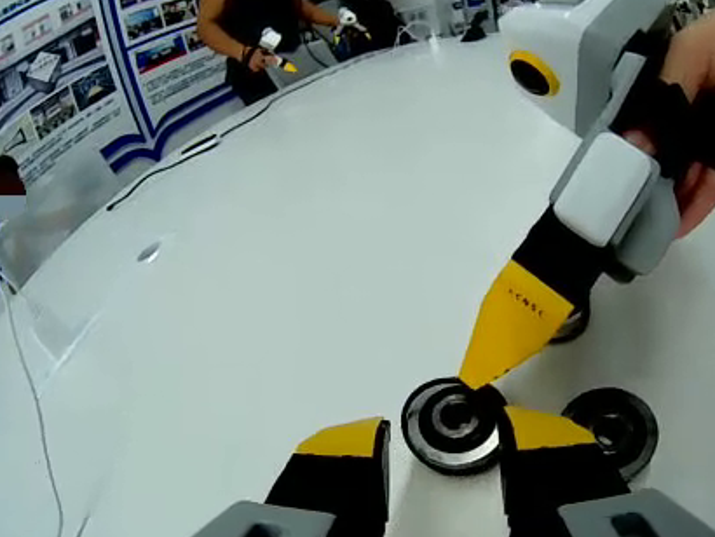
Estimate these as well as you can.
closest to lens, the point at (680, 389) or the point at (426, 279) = point at (680, 389)
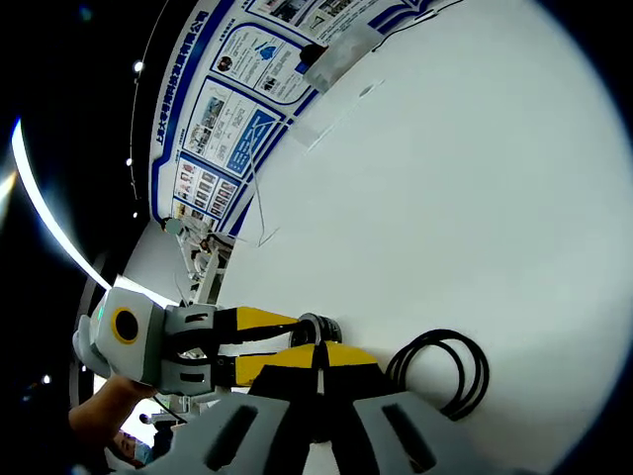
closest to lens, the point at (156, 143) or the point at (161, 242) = point at (156, 143)
